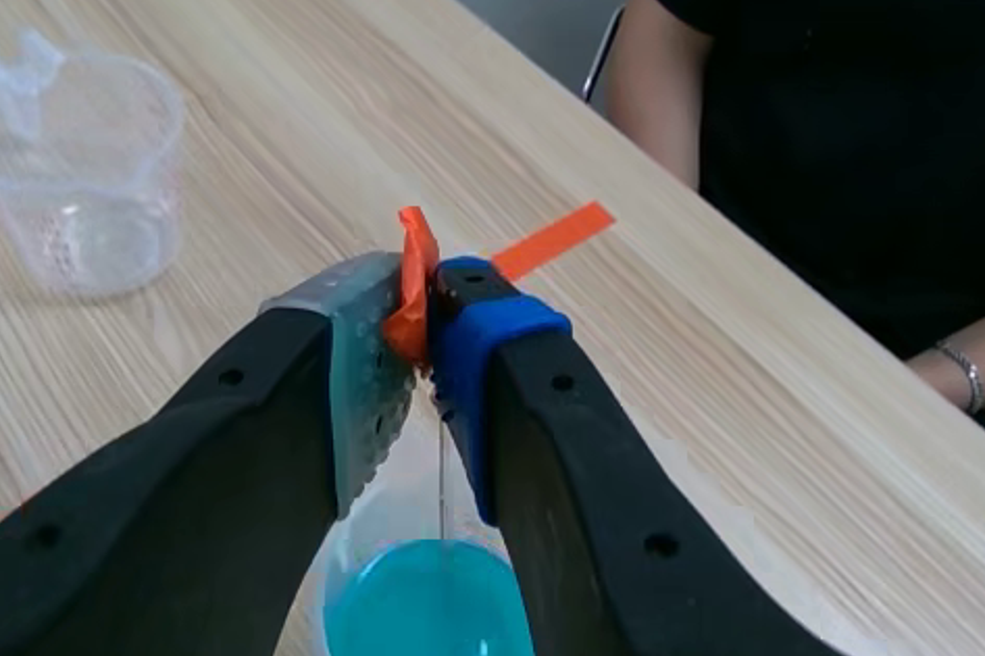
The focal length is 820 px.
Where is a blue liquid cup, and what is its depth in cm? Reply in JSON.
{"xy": [423, 634], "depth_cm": 30.7}
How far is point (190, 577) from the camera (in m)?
0.075
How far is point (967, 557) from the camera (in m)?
0.384
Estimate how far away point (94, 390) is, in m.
0.365
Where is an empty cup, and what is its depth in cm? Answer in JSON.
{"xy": [71, 165], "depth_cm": 41.9}
